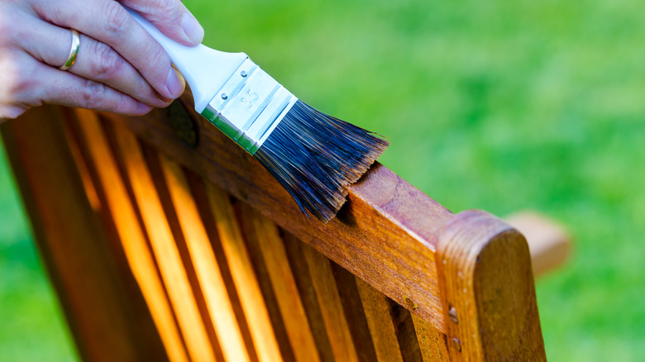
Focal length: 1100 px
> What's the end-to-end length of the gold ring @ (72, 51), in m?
0.02 meters.
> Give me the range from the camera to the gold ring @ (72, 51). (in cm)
56 centimeters.
